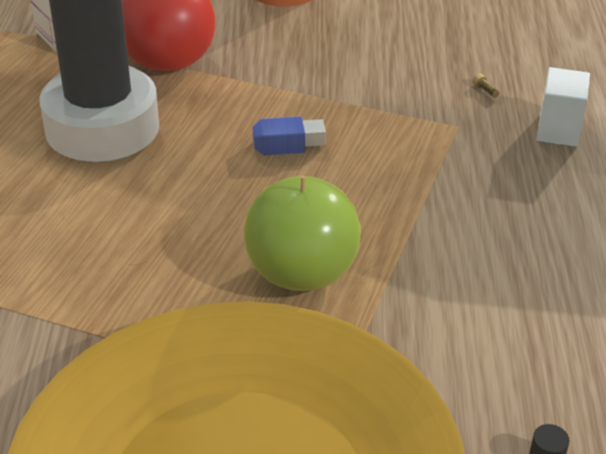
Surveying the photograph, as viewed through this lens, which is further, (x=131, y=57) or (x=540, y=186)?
(x=131, y=57)

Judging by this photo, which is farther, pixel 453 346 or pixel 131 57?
pixel 131 57

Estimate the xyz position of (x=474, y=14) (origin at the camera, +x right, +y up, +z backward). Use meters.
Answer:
(0.139, 0.172, -0.894)

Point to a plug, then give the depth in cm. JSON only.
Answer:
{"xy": [287, 135], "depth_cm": 73.5}

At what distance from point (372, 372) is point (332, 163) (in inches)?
8.08

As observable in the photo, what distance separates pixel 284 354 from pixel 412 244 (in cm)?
13.1

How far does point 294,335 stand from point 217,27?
36.2 cm

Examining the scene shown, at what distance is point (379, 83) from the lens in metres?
0.81

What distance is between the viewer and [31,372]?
59.4cm

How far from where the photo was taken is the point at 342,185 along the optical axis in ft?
2.36

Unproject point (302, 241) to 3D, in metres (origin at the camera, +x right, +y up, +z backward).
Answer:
(0.000, -0.008, -0.603)

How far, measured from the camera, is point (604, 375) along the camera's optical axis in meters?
0.60

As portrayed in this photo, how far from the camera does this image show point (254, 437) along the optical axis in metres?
0.56

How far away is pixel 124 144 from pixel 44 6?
0.538 ft

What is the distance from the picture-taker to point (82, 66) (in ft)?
2.31

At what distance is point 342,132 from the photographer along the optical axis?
76.6cm

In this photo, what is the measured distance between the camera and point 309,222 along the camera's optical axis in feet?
1.98

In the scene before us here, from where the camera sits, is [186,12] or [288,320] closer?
[288,320]
